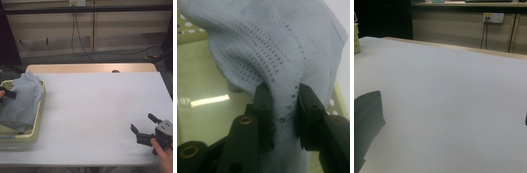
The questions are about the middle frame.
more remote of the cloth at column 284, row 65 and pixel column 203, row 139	pixel column 203, row 139
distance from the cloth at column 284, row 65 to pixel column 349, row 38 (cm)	27.4
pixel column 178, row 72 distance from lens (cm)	23.3
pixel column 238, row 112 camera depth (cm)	23.9
